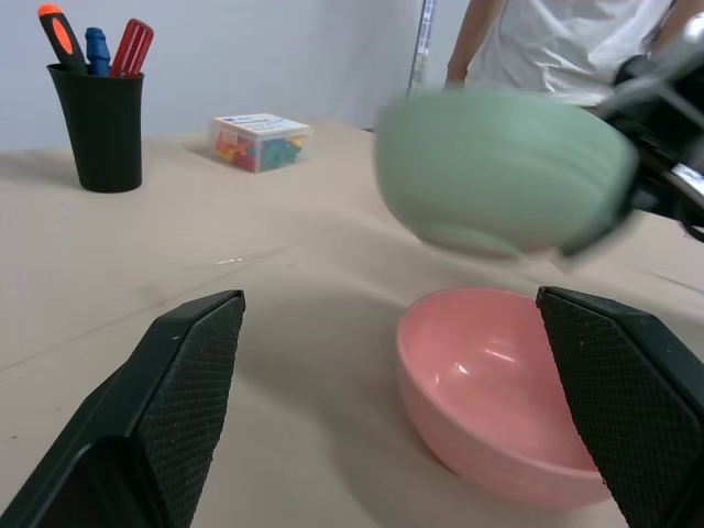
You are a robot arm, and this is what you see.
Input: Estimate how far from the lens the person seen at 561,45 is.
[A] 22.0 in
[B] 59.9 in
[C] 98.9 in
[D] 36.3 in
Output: D
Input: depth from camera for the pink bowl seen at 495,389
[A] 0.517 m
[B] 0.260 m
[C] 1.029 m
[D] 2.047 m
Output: B
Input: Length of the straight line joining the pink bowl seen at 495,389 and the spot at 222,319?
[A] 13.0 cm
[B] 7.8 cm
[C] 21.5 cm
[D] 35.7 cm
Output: C
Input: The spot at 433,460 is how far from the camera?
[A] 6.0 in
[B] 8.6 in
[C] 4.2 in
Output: B
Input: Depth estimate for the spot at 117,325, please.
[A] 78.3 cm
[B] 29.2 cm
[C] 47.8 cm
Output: B
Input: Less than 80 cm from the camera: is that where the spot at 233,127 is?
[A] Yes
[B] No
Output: A
